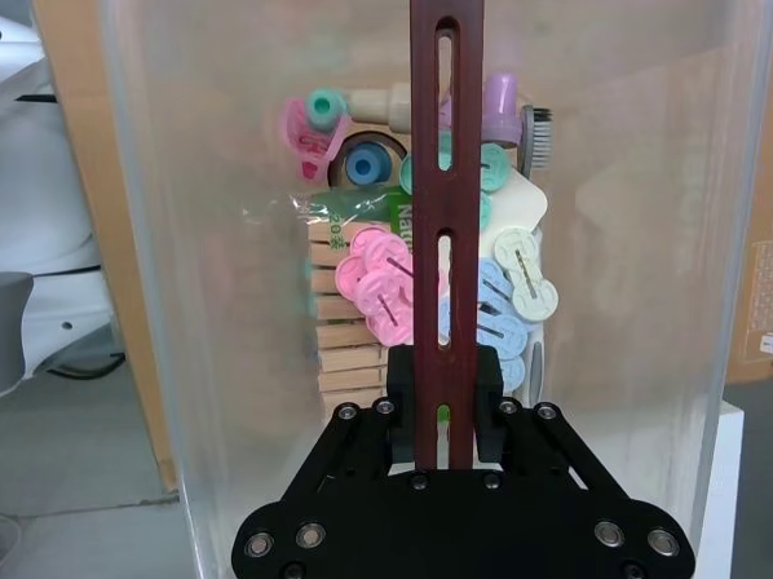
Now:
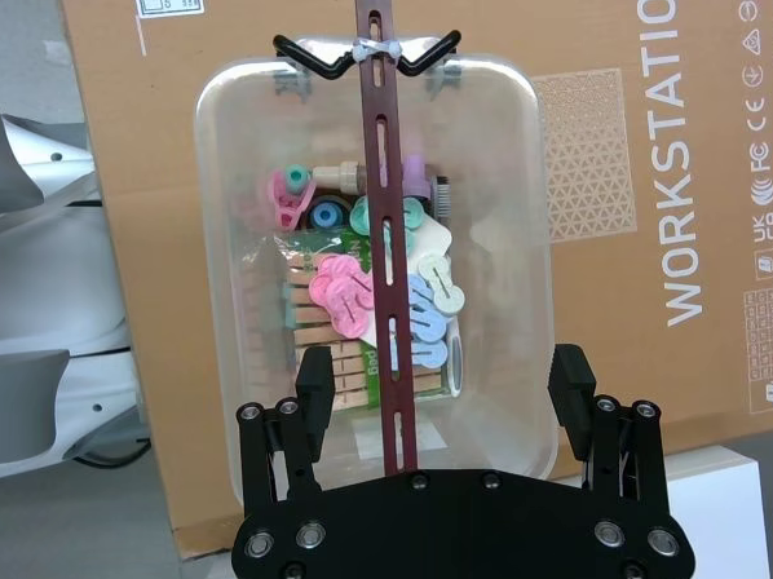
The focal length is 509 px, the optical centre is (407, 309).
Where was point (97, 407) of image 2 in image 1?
[67, 325]
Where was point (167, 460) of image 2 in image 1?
[149, 395]
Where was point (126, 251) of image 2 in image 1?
[92, 165]
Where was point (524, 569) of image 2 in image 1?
on the gripper
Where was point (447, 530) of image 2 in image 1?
on the gripper
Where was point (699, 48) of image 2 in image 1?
out of view
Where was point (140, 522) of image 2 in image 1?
[119, 433]
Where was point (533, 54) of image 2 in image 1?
out of view
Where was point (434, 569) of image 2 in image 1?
on the gripper
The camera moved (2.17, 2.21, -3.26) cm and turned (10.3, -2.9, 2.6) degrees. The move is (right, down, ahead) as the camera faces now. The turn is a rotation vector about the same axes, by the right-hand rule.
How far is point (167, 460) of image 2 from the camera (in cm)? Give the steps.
Match in image 1: (149, 395)
Lens distortion: small
With the camera's turn undone = (149, 395) rotated by (-10.3, 2.9, -2.6) degrees = (175, 501)
Disparity in y = 501 - 460 = 41 px
Pixels from centre = 501 - 309 = 192 px
Depth = (focal length × move down - pixels from centre × move ahead) / disparity = (509 × 2.21 - 192 × (-3.26)) / 41 = (1124.89 - (-625.92)) / 41 = 1750.81 / 41 = 42.7 cm
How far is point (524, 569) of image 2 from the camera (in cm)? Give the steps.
Match in image 1: it moves with the camera, so can't triangulate
Depth by eye ≈ 10.2 cm
